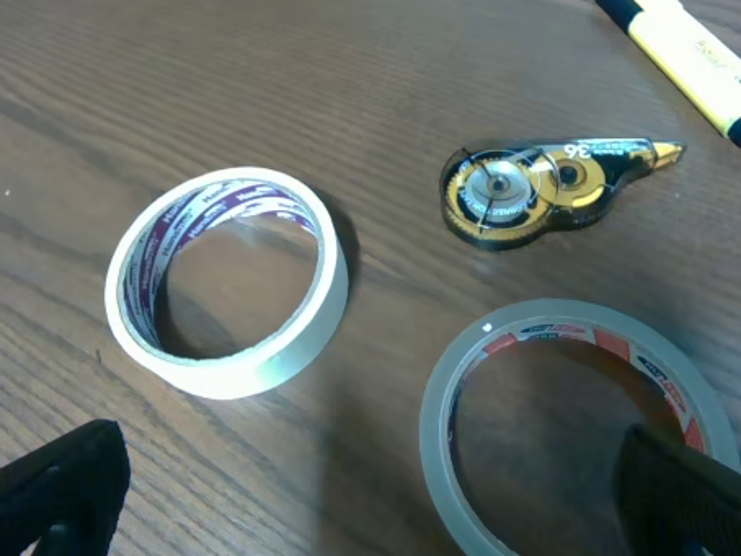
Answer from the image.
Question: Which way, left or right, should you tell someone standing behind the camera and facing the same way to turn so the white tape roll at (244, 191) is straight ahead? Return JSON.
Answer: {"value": "left"}

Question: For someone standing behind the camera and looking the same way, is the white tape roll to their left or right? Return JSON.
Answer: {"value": "left"}

